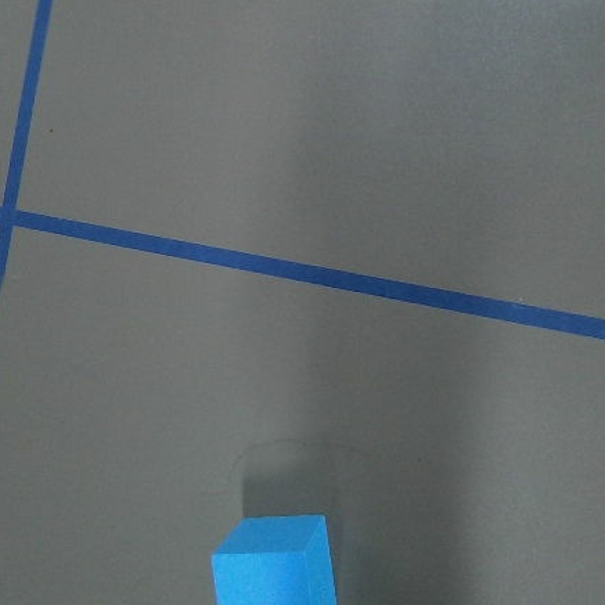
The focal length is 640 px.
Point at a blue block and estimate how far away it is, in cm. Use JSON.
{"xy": [273, 562], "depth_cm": 30.7}
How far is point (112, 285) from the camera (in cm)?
38.4
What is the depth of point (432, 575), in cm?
34.1
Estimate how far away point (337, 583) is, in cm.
35.3
